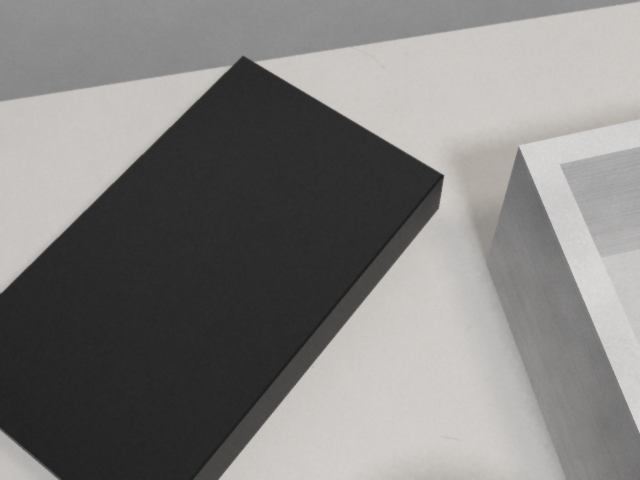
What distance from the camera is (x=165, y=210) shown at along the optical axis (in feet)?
1.074

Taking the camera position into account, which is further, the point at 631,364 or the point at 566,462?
the point at 566,462

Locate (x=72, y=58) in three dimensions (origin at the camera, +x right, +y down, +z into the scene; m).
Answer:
(-0.129, -0.095, 0.488)

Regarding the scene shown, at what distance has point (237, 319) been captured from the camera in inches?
12.05

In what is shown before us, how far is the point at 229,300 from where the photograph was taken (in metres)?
0.310

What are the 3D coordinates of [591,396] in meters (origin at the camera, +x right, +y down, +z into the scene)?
(0.076, 0.044, 0.261)

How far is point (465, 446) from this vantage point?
0.308 metres

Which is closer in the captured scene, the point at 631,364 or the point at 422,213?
the point at 631,364

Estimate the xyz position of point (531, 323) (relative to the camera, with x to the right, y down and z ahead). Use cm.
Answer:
(6.8, 2.7, 30.2)

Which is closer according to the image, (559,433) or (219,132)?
(559,433)

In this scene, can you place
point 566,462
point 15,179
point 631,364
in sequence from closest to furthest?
point 631,364
point 566,462
point 15,179

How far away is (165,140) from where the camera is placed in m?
0.342

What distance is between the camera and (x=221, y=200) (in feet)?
1.079

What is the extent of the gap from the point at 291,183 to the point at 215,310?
55 millimetres

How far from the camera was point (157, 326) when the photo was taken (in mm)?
306

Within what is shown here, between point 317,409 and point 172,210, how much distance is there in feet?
0.281

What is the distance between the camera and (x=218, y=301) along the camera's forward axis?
1.016 ft

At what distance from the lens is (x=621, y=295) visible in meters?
0.330

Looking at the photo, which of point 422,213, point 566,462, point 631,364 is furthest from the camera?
point 422,213

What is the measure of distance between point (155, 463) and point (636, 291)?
0.176 meters

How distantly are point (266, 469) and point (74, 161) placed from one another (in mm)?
147

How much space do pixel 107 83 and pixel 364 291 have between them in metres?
0.247

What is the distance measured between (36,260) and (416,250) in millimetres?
135
